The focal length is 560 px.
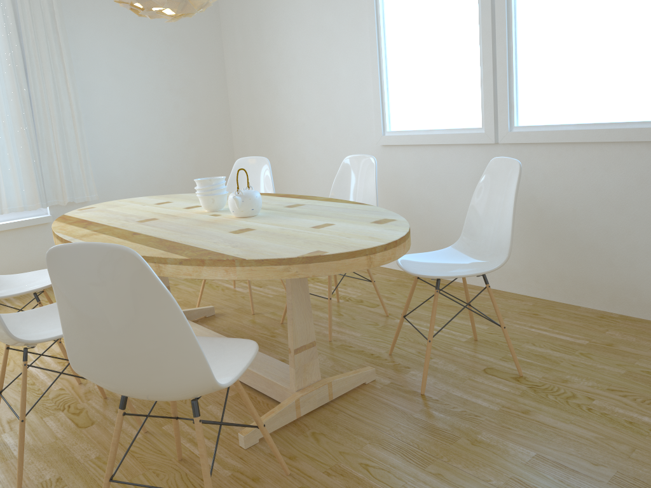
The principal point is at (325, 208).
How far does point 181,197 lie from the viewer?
3.30 metres

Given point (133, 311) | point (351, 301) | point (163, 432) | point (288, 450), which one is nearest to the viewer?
point (133, 311)

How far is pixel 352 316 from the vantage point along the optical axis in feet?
10.5

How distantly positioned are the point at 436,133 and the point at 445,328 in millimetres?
1273

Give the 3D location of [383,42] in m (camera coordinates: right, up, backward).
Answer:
(0.39, 1.11, -3.78)

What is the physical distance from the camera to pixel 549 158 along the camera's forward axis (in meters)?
3.06

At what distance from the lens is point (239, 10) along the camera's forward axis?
4.91 m

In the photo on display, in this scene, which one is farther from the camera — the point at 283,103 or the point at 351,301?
the point at 283,103

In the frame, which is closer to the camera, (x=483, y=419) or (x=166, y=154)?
(x=483, y=419)

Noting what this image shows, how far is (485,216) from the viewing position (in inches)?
99.2

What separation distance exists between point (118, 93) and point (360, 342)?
302cm

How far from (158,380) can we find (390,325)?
71.5 inches

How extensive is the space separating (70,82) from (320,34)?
192 cm

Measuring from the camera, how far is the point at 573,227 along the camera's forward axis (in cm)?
303

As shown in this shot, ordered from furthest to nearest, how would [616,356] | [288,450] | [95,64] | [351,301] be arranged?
[95,64], [351,301], [616,356], [288,450]

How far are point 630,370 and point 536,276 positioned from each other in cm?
96

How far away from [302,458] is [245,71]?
3.78 meters

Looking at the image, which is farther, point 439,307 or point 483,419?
point 439,307

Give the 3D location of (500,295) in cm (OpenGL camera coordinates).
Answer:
(104, -52, -335)

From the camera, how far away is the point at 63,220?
108 inches

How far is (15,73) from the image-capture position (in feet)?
13.1

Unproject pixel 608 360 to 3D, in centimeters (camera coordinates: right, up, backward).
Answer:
(122, -66, -243)

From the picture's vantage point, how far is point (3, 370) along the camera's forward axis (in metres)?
2.11
